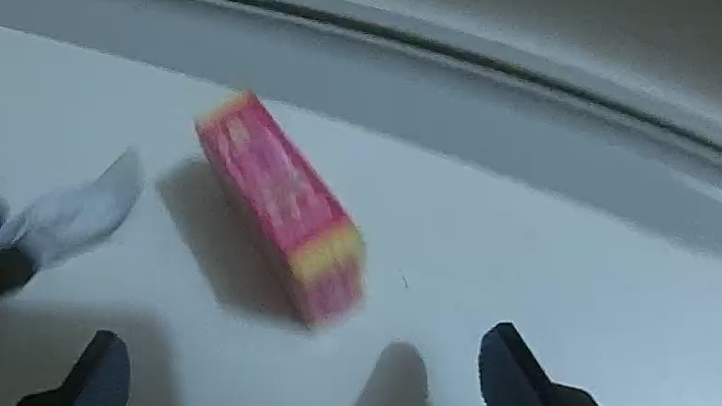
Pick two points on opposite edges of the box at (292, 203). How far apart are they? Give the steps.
True span ≈ 1.9 cm
Opposite edges: (252, 227), (326, 184)
Apparent span = √((326 − 252)² + (227 − 184)²) = 86 px
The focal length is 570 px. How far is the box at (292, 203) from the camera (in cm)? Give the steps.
Distance = focal length × true span ÷ apparent span = 570 × 1.9 ÷ 86 = 12.6 cm
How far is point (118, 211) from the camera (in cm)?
17.3
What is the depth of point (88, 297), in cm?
16.3
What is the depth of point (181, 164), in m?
0.184
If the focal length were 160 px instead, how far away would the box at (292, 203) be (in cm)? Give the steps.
Distance = focal length × true span ÷ apparent span = 160 × 1.9 ÷ 86 = 3.5 cm
